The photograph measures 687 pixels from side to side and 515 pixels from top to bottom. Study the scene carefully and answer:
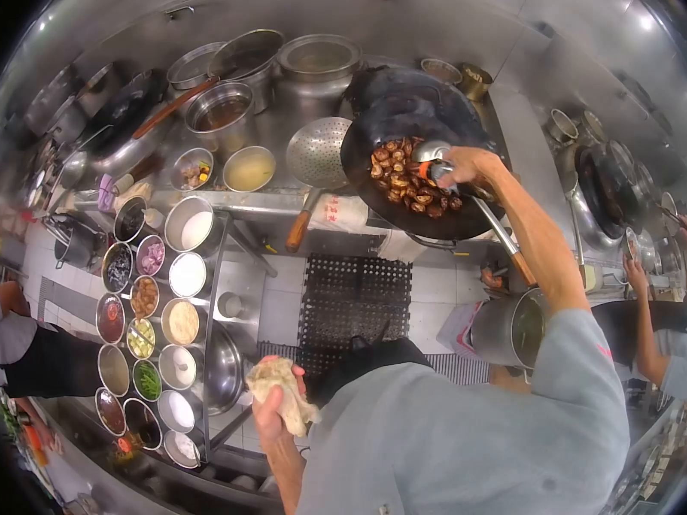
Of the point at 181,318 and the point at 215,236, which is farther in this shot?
the point at 215,236

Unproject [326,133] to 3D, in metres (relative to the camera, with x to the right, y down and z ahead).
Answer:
(-0.059, -0.391, 0.772)

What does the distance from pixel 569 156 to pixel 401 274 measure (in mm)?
1113

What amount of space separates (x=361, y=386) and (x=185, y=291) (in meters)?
0.47

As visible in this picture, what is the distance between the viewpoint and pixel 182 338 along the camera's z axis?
1.823 ft

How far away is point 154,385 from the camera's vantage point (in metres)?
0.55

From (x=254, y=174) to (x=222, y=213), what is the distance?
16.0 cm

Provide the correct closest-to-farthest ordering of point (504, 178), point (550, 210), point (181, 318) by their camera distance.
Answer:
point (504, 178) → point (181, 318) → point (550, 210)

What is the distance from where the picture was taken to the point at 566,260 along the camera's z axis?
0.27 metres

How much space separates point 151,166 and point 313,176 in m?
0.63

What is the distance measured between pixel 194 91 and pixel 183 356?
80.6 centimetres

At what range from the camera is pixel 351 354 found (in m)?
1.34

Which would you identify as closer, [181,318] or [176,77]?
[181,318]

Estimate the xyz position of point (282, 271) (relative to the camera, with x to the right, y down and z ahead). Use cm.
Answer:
(-33.8, 7.7, 144.8)

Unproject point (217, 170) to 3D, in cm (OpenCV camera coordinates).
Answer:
(-44.6, -30.2, 81.6)

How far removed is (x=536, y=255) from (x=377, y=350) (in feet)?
3.90

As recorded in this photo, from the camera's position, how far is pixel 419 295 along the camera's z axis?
1.45 meters

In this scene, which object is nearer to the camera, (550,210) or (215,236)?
(215,236)

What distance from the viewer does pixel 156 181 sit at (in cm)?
79.6

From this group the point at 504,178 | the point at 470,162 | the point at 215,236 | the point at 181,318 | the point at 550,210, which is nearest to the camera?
the point at 504,178

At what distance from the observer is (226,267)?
1351 mm

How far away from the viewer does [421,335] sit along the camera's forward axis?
1379mm

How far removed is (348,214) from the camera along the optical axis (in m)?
0.73
